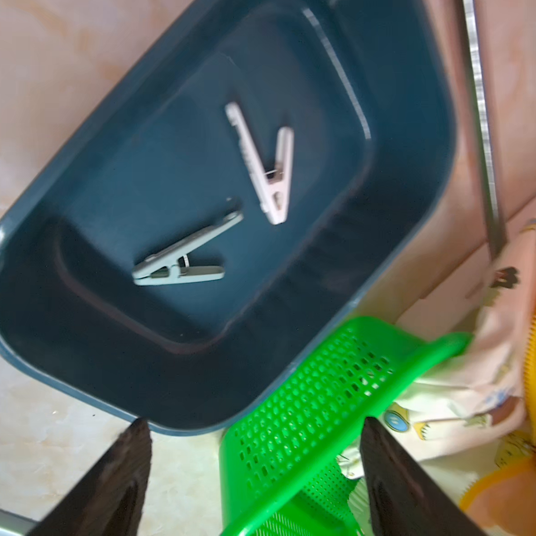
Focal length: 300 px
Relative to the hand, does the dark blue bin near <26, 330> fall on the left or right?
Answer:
Left
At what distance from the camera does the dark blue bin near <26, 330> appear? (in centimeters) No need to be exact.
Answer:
14 centimeters
